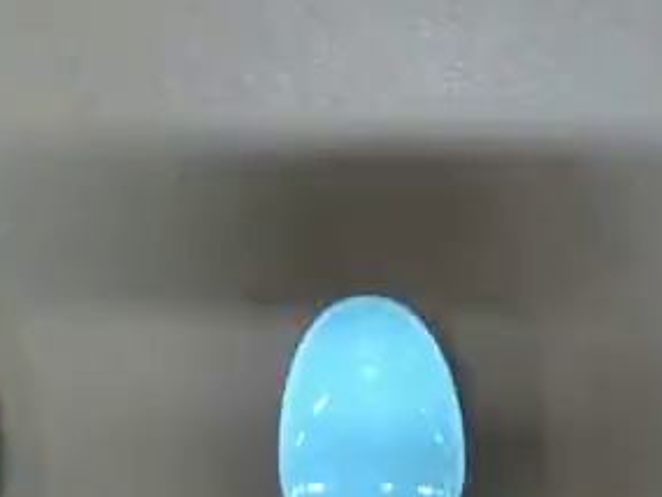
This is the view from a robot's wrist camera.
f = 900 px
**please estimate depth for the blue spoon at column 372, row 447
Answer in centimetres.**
Roughly 14.6 centimetres

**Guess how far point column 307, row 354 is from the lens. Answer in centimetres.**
Roughly 15.5 centimetres

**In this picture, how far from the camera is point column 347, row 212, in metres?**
Roughly 0.163 metres

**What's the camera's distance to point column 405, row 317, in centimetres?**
Roughly 15.7 centimetres

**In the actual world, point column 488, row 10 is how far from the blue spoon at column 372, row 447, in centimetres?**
Roughly 7.6 centimetres

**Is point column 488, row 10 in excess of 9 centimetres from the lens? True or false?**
True

